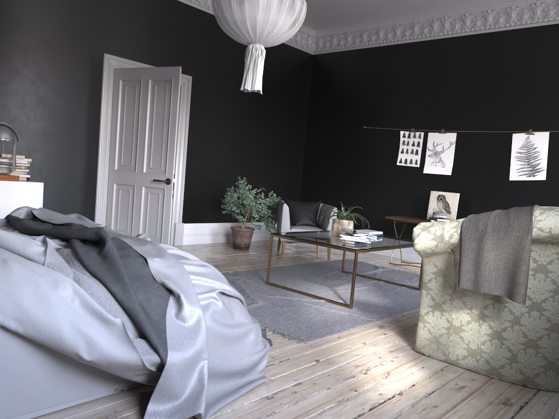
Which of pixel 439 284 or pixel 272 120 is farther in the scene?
pixel 272 120

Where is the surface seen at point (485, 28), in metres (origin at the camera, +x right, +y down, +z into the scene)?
(3.00, -2.79, 7.06)

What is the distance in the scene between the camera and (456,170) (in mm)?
7384

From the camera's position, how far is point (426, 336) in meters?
3.40

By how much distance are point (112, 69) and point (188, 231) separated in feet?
8.42

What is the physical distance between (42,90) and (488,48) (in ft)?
19.9

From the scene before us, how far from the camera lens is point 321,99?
29.8 ft

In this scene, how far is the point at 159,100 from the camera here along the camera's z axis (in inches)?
236

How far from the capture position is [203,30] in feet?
23.8

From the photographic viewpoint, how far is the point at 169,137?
233 inches

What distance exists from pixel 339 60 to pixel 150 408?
7753 mm

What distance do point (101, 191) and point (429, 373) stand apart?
189 inches

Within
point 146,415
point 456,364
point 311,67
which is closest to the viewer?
point 146,415

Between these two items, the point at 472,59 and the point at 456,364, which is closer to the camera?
the point at 456,364

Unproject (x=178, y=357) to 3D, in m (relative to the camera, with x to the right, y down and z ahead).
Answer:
(-0.47, 0.65, 2.27)

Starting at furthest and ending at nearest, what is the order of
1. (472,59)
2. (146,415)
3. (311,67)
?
(311,67) → (472,59) → (146,415)

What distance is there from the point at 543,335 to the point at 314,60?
730 centimetres

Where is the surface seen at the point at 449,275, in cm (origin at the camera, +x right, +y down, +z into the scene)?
(115, 38, 327)

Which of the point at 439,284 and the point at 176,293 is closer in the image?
the point at 176,293

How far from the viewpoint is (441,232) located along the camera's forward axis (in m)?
3.10

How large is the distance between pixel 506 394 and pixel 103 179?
5287 millimetres

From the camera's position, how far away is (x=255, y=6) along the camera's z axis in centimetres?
367

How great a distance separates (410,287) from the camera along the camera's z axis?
18.5 feet
